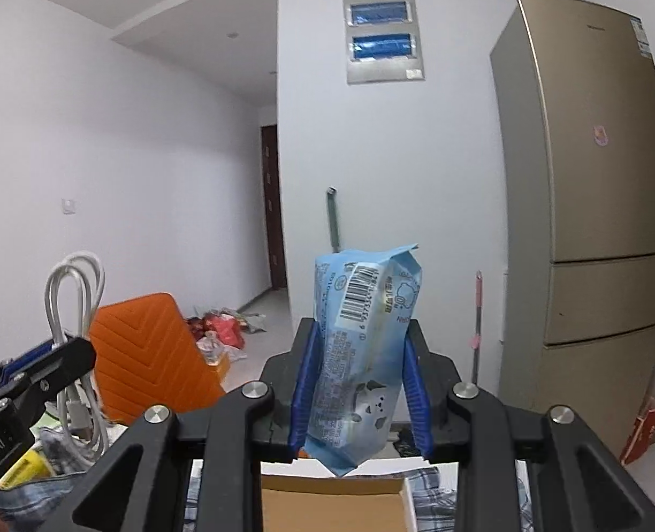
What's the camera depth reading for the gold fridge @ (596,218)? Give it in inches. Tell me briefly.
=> Approximately 26.8 inches.
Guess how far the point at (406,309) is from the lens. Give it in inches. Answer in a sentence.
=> The point at (406,309) sits about 4.3 inches away.
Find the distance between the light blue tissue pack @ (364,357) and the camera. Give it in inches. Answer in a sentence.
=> It's about 4.1 inches away.
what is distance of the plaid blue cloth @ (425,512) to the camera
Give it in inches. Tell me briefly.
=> Maybe 13.3 inches.
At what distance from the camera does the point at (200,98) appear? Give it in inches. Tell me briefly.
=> Maybe 107.2 inches.
